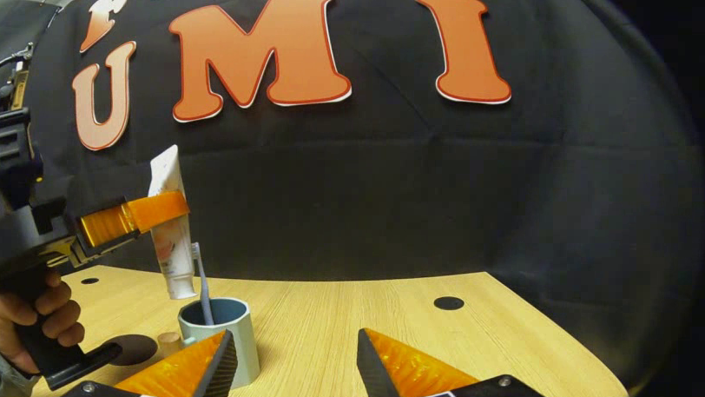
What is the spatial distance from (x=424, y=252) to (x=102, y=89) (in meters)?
0.92

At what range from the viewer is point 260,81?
0.46 m

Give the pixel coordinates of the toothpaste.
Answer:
(170, 229)

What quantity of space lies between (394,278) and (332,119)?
1.255ft

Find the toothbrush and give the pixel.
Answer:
(205, 287)

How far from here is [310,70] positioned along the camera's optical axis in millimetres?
455

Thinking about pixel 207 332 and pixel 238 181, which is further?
pixel 238 181

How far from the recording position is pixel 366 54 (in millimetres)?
447

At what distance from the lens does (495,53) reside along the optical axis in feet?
1.41

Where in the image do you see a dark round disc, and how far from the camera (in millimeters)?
(135, 347), 246 millimeters

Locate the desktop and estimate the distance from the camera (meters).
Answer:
(324,381), 0.246 meters

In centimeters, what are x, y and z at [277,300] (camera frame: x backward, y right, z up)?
(-47.5, -13.5, -21.7)

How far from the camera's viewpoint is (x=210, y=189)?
1.717ft

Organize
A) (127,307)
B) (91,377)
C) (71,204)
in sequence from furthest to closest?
(71,204) → (127,307) → (91,377)

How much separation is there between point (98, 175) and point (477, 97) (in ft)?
3.05

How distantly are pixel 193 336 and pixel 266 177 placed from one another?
1.218ft

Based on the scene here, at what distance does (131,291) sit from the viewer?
0.45m

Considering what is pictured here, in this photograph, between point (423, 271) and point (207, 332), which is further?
point (423, 271)

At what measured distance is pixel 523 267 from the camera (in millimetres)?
549

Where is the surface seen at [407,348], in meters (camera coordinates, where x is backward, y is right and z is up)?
(-0.116, 0.031, -0.081)

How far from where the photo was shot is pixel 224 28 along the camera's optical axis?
1.395 ft
